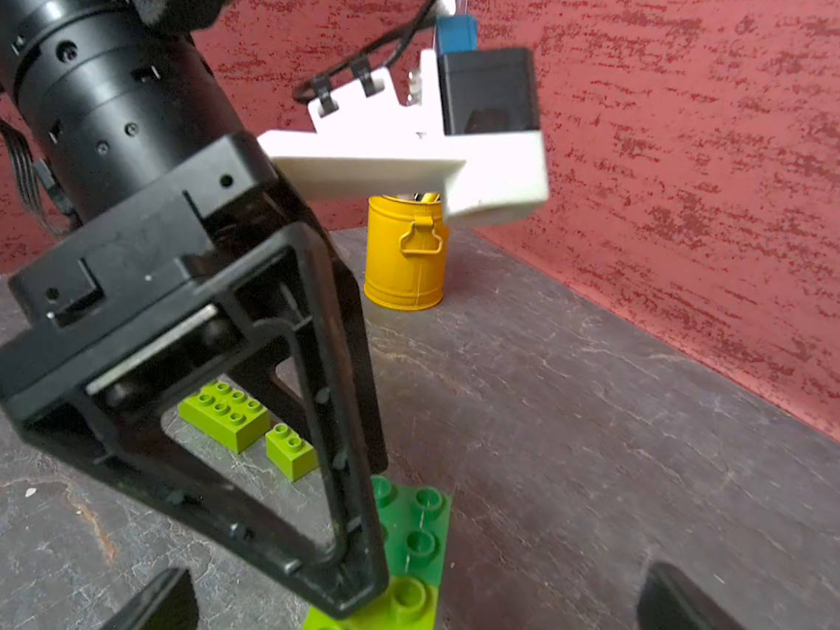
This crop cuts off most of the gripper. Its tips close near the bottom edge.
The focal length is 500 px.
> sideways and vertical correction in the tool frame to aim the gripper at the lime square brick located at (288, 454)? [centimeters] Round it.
It's 8 cm left and 13 cm down.
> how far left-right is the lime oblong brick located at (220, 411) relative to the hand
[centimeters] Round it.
14 cm left.
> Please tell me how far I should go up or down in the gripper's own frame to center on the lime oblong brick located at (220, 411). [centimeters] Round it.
It's 12 cm down.
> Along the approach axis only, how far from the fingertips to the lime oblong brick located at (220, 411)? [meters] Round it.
0.22 m or so.
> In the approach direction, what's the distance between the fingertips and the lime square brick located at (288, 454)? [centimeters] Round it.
19 cm along the approach axis.
